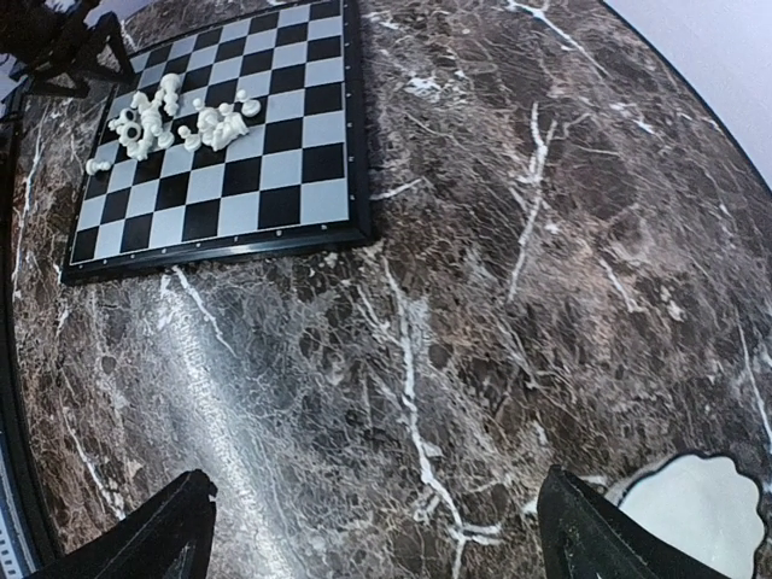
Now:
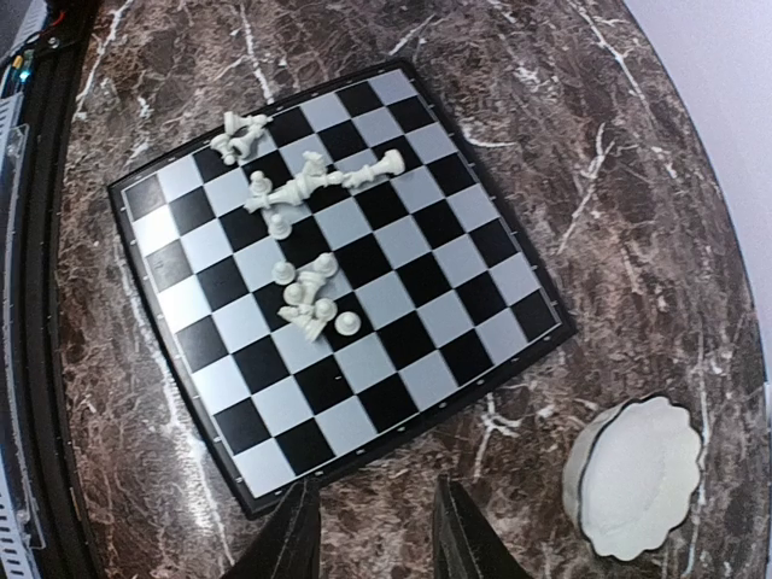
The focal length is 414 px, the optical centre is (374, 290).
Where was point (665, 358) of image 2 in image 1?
[696, 381]
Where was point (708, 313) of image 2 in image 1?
[745, 293]
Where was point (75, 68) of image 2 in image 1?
[6, 244]
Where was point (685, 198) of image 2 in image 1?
[674, 154]
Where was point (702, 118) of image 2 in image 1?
[666, 43]
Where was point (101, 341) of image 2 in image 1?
[77, 506]
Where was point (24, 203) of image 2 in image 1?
out of view
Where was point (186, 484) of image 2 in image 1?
out of view
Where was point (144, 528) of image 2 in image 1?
out of view
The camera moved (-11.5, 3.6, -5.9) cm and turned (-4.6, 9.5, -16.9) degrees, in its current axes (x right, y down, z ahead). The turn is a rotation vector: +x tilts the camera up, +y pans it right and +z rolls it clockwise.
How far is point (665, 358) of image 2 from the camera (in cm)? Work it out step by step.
In image 1: (696, 381)
Lens distortion: too large to triangulate
Depth by eye ≈ 31.9 cm
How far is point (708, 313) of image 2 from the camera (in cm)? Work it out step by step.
In image 1: (745, 293)
Lens distortion: too large to triangulate
Depth by eye ≈ 33.5 cm
